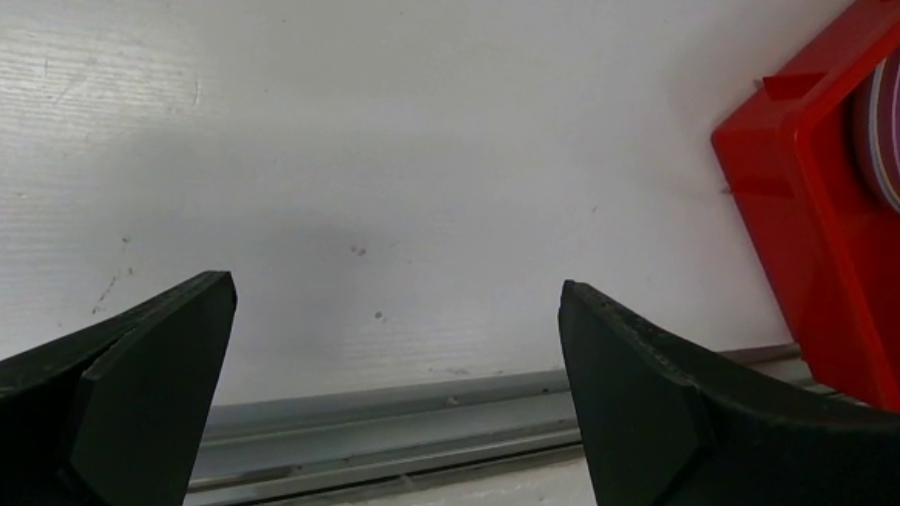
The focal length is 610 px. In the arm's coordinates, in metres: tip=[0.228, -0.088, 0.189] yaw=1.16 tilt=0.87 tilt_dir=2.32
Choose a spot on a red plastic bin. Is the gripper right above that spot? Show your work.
Red plastic bin: pixel (834, 247)
Where the gripper would land: (258, 219)
Gap right in the picture ≈ 0.350 m
Gap up in the picture ≈ -0.023 m
Picture right, in the arm's axes = (cos(yaw), sin(yaw)) = (cos(1.16), sin(1.16)) = (0.399, 0.917)
Picture up, in the arm's axes = (-sin(yaw), cos(yaw)) = (-0.917, 0.399)
Move = gap right × picture right + gap up × picture up = 0.350 × (0.399, 0.917) + (-0.023) × (-0.917, 0.399) = (0.161, 0.312) m
Target = tip + move = (0.228, -0.088) + (0.161, 0.312) = (0.389, 0.224) m
Distance to move = √(0.161² + 0.312²) = 0.351 m
Lined up (within 0.02 m)? 0.351 ≥ 0.02, so no
